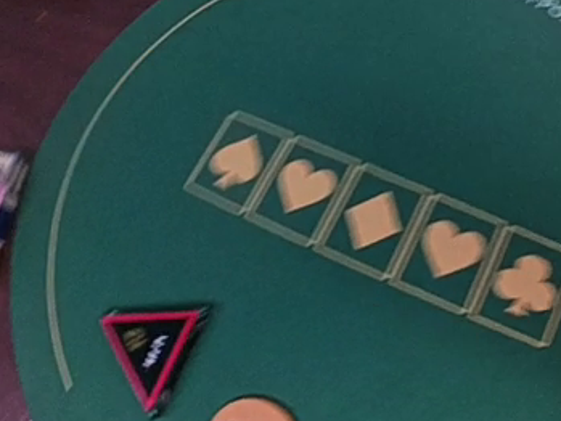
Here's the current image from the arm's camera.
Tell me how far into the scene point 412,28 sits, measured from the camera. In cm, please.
33.6 cm
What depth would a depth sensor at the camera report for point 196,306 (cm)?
30.2 cm
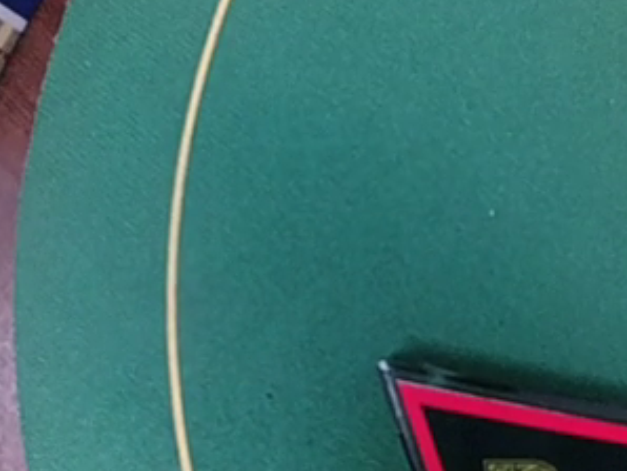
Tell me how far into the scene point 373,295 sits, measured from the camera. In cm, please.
11.9 cm
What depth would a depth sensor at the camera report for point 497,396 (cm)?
10.3 cm
